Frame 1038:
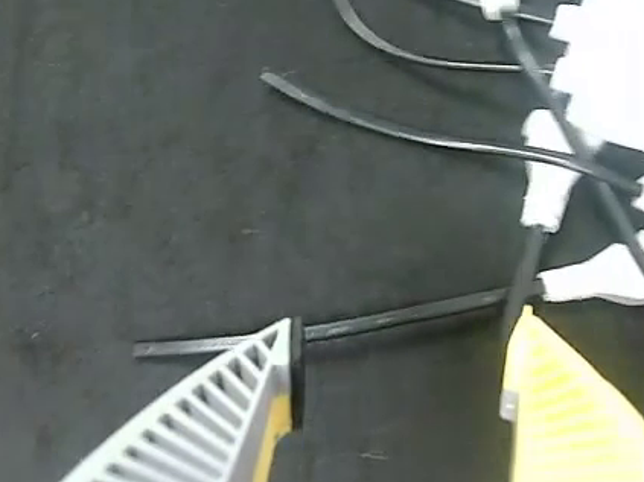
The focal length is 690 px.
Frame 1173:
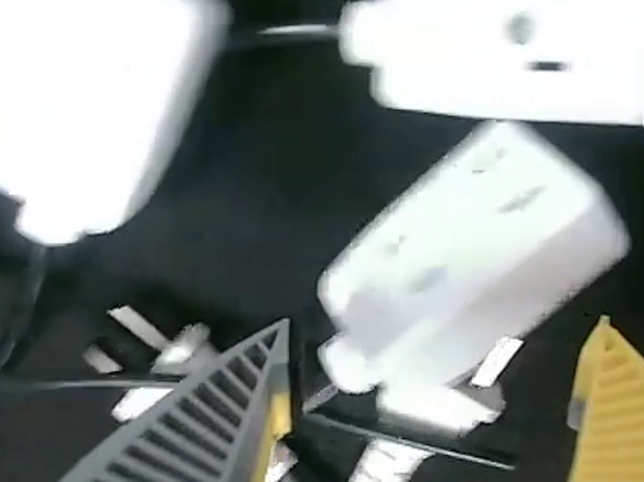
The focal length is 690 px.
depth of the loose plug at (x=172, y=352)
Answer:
147 millimetres.
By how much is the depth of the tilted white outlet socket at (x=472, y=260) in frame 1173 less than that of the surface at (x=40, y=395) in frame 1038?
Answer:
97 millimetres.
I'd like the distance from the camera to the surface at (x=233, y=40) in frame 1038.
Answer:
246 millimetres.
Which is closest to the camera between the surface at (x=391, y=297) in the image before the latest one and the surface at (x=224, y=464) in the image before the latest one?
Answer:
The surface at (x=224, y=464) in the image before the latest one.
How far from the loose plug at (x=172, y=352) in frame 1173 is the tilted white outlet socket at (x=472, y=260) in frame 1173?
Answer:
68 millimetres.
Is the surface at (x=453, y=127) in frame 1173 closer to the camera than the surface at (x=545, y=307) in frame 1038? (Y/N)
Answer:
Y.
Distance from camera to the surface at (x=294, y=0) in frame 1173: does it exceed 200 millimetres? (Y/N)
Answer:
N.
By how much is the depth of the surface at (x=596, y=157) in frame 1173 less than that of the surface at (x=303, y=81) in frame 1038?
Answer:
108 millimetres.
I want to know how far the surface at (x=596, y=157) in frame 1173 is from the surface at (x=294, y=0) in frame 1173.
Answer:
66 millimetres.
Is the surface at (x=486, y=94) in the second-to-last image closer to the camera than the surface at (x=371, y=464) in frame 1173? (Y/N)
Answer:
N.
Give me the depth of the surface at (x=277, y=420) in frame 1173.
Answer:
115 millimetres.
